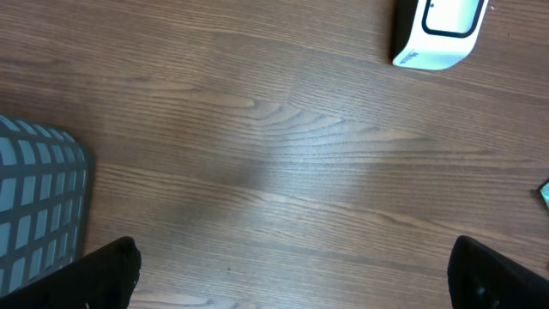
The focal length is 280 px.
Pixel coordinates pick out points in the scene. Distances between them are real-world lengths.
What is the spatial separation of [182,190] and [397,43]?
36.3 cm

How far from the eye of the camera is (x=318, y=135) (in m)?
0.398

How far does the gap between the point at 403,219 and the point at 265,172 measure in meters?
0.217

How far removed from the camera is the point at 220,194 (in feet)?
1.268

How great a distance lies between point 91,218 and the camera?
1.216 ft

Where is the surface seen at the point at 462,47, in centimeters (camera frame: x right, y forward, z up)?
(23.9, 35.2, 13.7)

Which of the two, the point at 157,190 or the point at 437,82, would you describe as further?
the point at 437,82

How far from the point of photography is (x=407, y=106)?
41.0cm

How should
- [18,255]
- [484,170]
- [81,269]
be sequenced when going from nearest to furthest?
[81,269], [18,255], [484,170]

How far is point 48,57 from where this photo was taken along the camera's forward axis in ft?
1.192

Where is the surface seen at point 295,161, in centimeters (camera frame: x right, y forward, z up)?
(2.8, 39.6, -0.9)

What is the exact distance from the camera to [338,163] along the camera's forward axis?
0.402 meters

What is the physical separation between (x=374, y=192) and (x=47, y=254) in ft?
1.298

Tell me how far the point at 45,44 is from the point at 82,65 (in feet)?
0.174

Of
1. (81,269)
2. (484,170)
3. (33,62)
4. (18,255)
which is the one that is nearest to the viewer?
(81,269)

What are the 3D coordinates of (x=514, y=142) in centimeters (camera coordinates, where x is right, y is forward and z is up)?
(37.0, 42.7, 1.9)

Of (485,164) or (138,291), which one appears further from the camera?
(485,164)

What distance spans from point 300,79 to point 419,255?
0.316 m

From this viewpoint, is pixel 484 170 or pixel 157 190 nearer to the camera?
pixel 157 190

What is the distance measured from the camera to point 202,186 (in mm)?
384

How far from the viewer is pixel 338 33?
39.9 centimetres

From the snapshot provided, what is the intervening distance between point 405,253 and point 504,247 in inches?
6.42

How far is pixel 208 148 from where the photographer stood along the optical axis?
38.4cm
